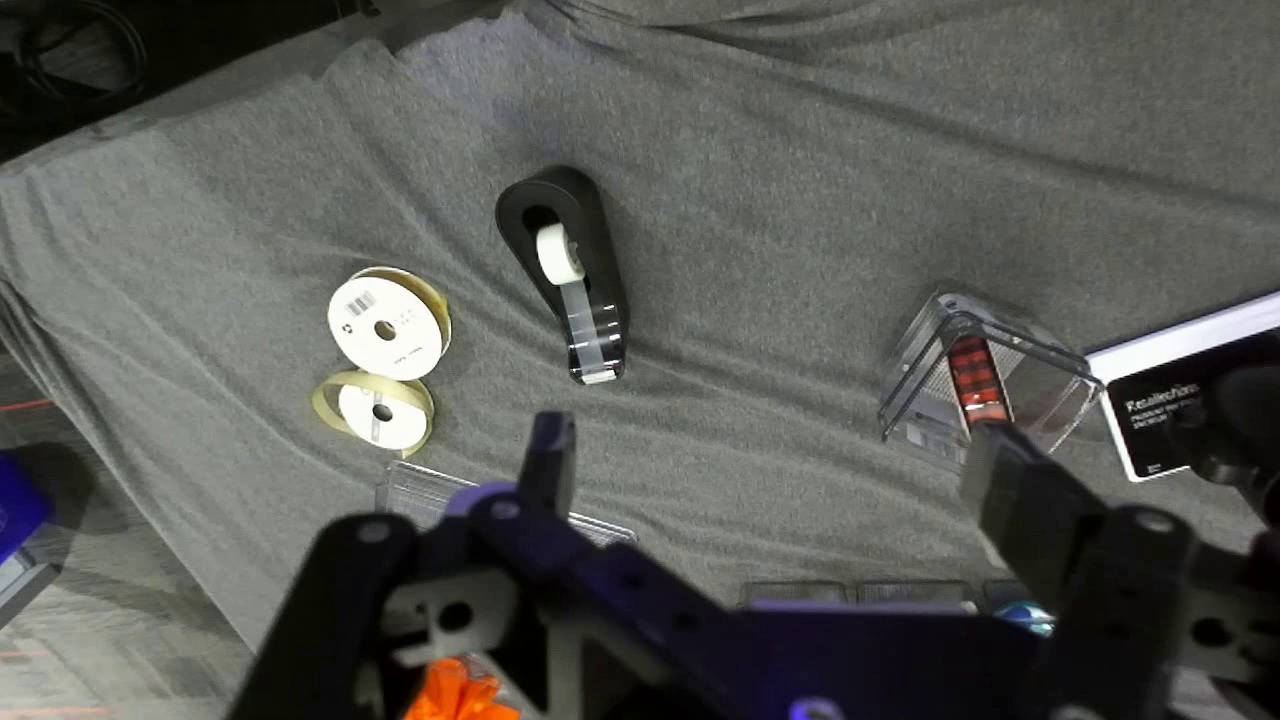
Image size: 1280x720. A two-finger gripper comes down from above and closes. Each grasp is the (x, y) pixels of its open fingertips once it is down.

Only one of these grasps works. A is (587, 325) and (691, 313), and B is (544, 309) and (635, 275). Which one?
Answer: B

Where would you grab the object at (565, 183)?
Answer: [[519, 274], [632, 270]]

